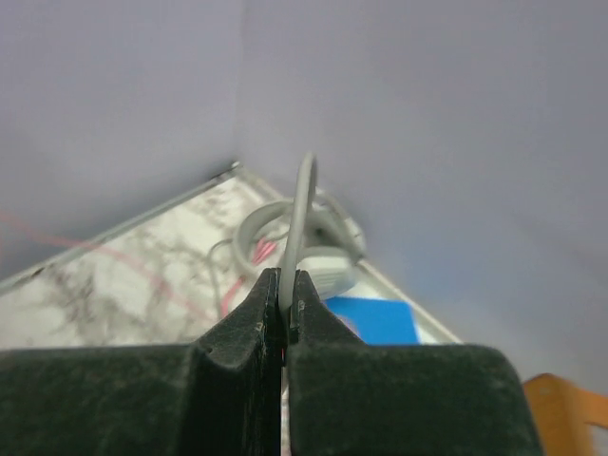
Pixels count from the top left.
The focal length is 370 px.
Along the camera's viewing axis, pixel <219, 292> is 0.576 m out.
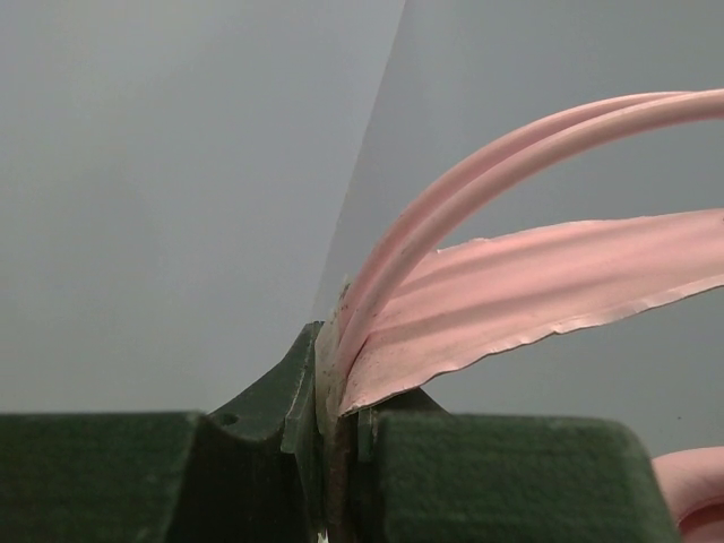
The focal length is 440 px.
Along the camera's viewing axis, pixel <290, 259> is 0.662 m out.
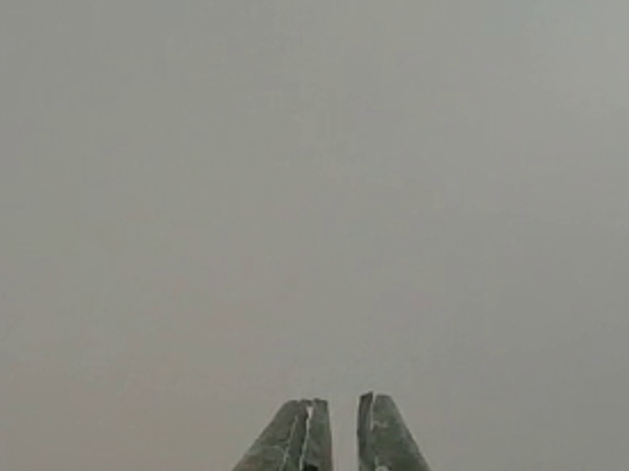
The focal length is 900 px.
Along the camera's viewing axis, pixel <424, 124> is 0.495 m out.
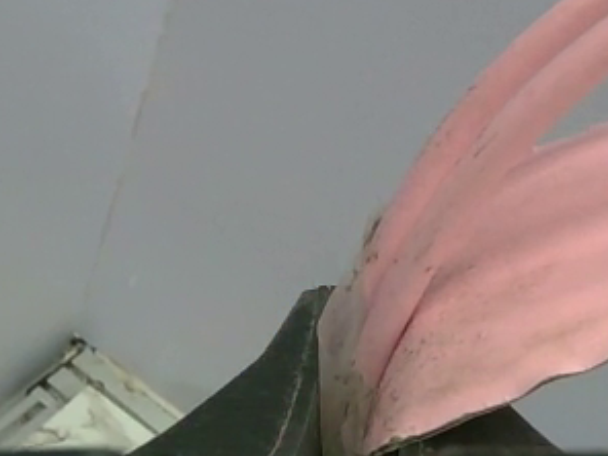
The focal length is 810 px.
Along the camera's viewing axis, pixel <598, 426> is 0.527 m out.
